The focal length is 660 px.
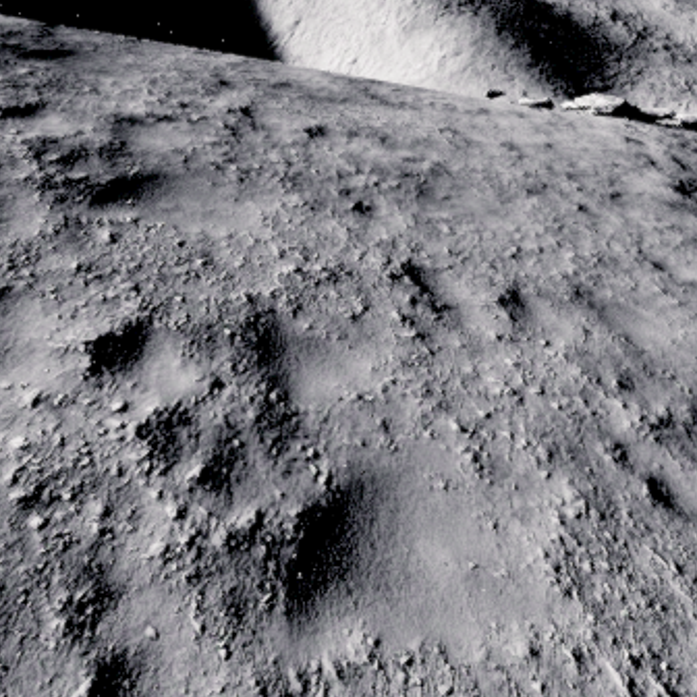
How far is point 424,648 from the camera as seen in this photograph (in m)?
3.72

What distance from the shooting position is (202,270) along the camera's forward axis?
5.65 meters

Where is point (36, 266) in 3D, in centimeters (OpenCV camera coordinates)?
(-247, -65, 493)

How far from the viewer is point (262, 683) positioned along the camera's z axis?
3.26m

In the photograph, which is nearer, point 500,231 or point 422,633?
point 422,633

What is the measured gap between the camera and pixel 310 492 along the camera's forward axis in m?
4.21

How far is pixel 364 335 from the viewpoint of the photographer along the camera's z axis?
225 inches

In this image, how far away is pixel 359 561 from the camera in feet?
13.0

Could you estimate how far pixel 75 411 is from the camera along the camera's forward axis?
158 inches

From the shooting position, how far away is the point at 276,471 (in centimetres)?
424

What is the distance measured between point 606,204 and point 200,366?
820 centimetres

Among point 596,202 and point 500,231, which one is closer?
point 500,231

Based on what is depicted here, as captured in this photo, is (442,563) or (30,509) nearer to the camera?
(30,509)

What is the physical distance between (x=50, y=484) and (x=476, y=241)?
5772mm

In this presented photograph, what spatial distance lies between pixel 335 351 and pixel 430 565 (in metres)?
1.85

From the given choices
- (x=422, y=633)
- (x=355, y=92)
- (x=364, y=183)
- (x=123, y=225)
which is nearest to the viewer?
(x=422, y=633)

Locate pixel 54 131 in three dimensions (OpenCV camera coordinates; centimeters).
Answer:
(-326, -241, 679)

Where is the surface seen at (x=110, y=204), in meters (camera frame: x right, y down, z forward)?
(-2.28, -1.38, 6.00)

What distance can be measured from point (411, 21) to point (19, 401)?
81.4 m

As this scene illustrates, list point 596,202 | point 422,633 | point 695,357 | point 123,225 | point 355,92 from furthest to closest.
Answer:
point 355,92, point 596,202, point 695,357, point 123,225, point 422,633

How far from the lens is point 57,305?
4.68 m

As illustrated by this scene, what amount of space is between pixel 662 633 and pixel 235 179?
5.50 m

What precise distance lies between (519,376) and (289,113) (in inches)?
230
